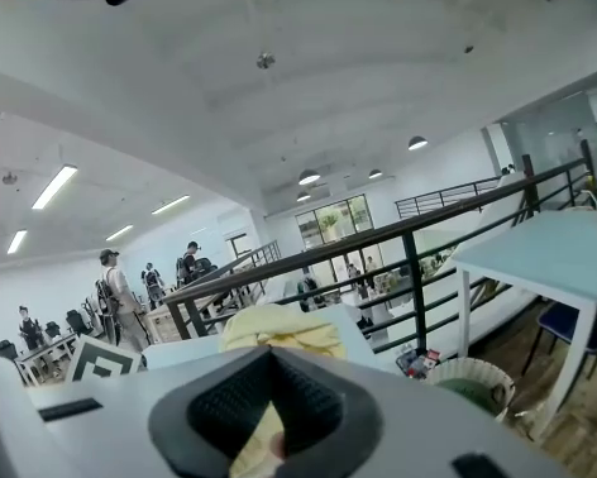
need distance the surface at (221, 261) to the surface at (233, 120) 3.73 metres
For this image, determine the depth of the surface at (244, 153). 4.84 metres
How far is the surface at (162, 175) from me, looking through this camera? 4.10 metres
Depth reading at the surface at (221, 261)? 5.32 metres
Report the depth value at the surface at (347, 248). 1.02 metres
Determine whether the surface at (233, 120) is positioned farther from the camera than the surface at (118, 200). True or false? false
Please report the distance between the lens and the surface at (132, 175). 3.39 metres
